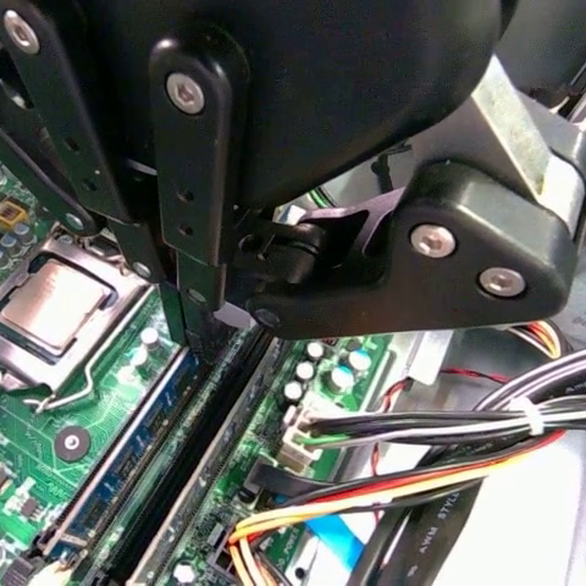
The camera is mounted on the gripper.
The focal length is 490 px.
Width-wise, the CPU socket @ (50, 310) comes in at 2.2 in.
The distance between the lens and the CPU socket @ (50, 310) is 7.1 in.
